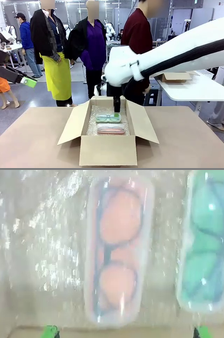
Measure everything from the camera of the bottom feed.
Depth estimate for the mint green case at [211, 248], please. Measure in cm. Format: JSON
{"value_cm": 24.5}
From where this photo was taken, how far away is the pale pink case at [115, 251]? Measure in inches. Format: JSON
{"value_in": 10.2}
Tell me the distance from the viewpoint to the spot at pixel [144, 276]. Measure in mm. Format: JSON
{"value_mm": 263}
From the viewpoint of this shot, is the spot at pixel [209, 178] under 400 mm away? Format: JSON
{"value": true}
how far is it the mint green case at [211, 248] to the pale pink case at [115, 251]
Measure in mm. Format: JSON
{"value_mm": 106}
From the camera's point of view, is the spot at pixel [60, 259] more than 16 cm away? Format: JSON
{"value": true}
